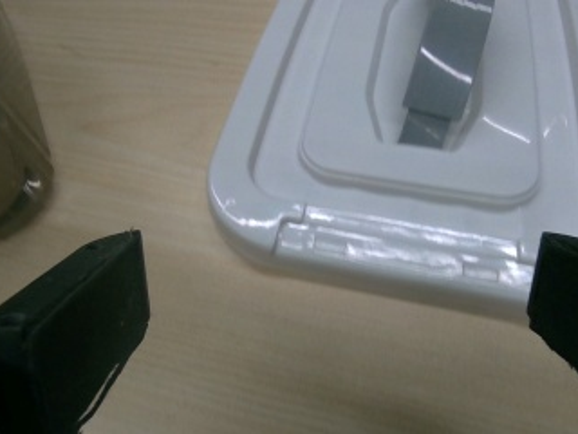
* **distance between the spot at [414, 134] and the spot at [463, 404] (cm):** 10.2
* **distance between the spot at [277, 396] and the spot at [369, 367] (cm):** 3.2
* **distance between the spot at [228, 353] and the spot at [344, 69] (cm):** 14.2
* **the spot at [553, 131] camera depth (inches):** 6.4
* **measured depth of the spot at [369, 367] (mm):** 131
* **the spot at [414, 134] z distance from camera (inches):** 6.4
